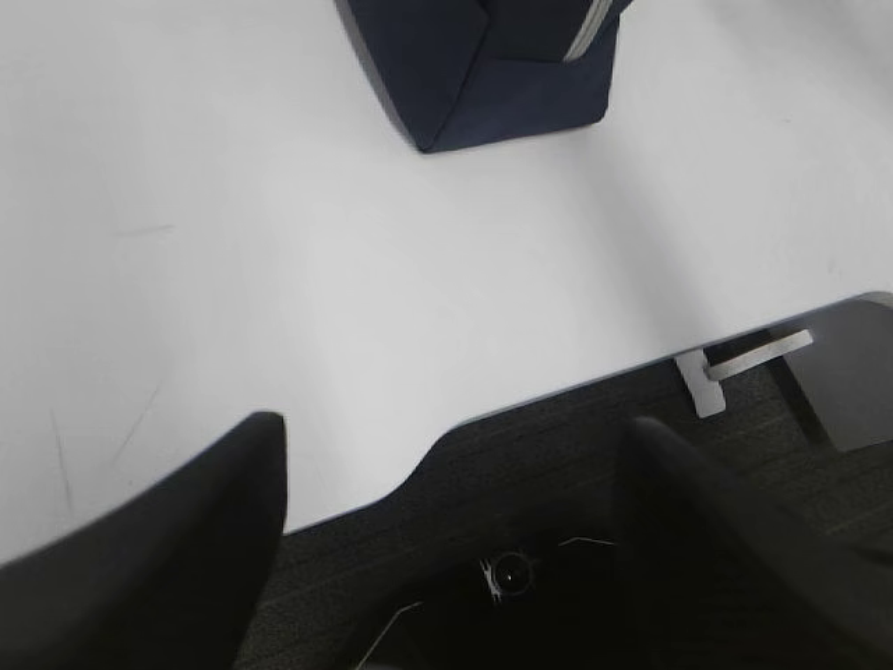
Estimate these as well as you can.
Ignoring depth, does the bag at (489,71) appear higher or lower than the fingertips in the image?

higher

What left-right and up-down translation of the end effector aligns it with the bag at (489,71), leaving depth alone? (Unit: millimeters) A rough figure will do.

19 to the right; 60 up

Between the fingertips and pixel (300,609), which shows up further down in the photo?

pixel (300,609)

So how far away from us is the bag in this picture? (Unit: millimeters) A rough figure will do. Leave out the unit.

370

